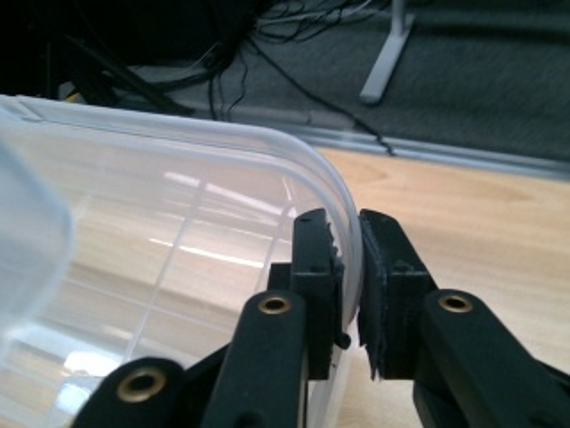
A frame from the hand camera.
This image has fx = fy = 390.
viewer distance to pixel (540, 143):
3 ft
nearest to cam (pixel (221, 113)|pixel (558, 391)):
Pixel (558, 391)
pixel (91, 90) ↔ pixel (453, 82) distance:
4 ft
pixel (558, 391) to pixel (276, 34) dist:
6 ft
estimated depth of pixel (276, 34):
5 ft
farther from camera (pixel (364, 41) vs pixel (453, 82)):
Pixel (364, 41)
